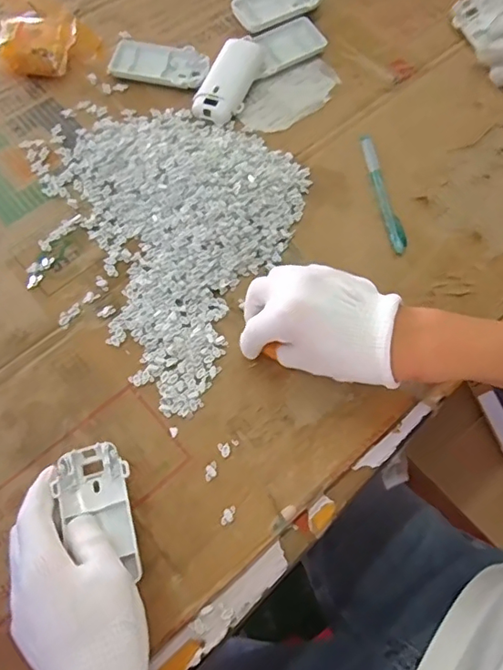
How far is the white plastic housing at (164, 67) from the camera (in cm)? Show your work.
Edge pixels: (111, 56), (208, 71)
Actual size parallel to the image plane ~ 10.0 cm
Apparent size = sqrt((208 - 111)**2 + (71 - 56)**2) = 98 px
Focal length ~ 520 px
Depth = focal length * actual size / apparent size = 520 * 10.0 / 98 = 53.1 cm
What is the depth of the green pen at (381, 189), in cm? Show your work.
Edge pixels: (362, 136), (402, 253)
Actual size parallel to the image plane ~ 11.3 cm
Apparent size = sqrt((402 - 362)**2 + (253 - 136)**2) = 124 px
Depth = focal length * actual size / apparent size = 520 * 11.3 / 124 = 47.4 cm
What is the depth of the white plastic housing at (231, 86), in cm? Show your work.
Edge pixels: (252, 39), (206, 120)
Actual size parallel to the image plane ~ 9.3 cm
Apparent size = sqrt((252 - 206)**2 + (120 - 39)**2) = 93 px
Depth = focal length * actual size / apparent size = 520 * 9.3 / 93 = 52.0 cm
